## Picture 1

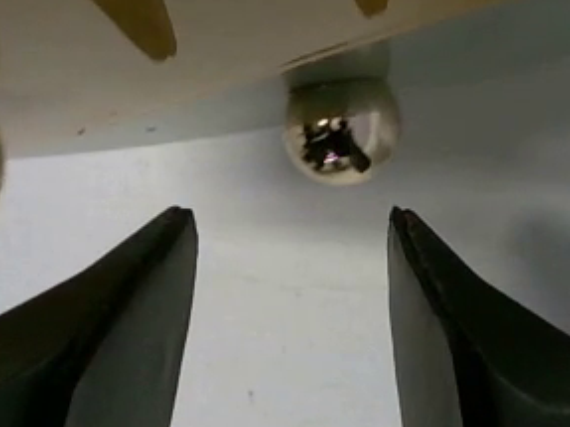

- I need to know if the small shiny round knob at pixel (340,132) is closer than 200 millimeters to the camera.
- yes
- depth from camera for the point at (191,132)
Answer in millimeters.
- 286 millimeters
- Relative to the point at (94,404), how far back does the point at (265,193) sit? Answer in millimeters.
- 173 millimeters
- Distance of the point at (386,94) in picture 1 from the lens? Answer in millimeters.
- 146 millimeters
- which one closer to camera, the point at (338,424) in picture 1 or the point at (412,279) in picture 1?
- the point at (412,279) in picture 1
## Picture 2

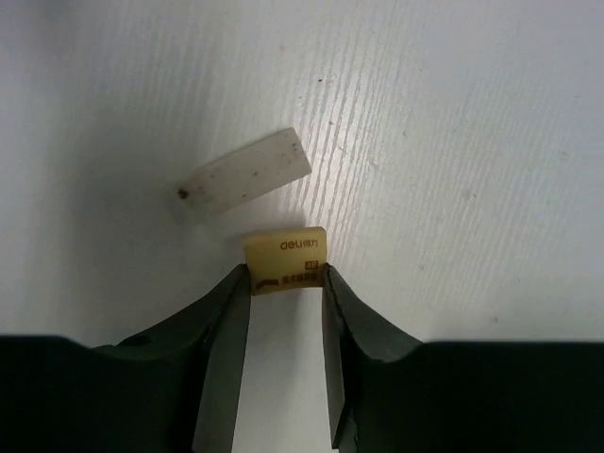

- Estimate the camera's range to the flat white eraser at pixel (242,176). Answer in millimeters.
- 149 millimeters
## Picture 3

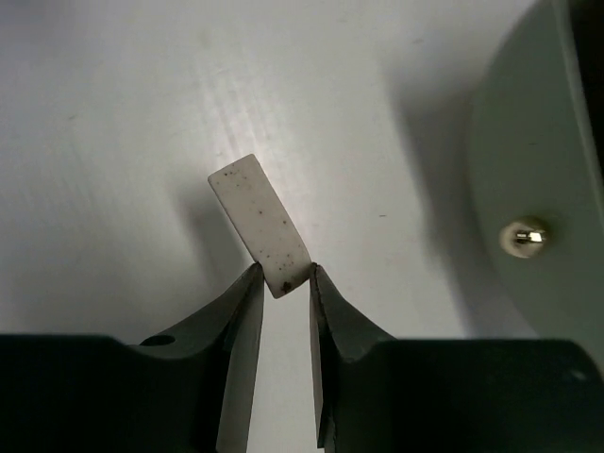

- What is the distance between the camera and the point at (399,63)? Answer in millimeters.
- 229 millimeters
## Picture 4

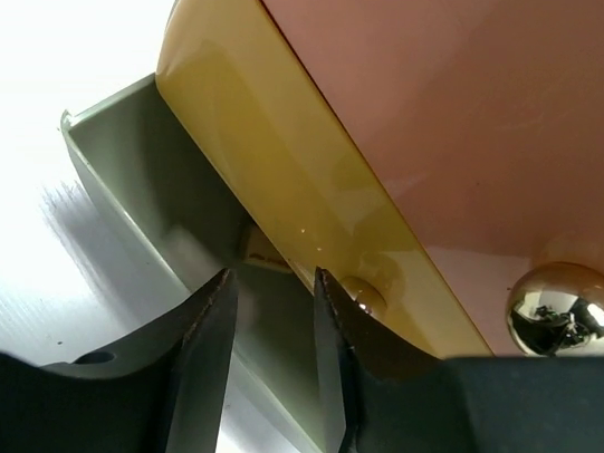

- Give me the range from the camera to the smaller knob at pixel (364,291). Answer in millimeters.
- 148 millimeters
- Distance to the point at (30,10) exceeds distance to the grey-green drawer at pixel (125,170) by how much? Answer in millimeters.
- 73 millimeters
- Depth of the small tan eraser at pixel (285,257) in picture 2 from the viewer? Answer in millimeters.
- 140 millimeters
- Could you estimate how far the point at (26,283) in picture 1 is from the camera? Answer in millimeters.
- 413 millimeters
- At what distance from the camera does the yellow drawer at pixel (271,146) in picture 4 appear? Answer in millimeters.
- 135 millimeters
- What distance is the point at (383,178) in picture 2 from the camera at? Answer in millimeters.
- 170 millimeters
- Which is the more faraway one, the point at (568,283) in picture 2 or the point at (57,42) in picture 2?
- the point at (568,283) in picture 2
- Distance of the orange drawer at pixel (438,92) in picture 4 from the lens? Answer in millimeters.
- 89 millimeters
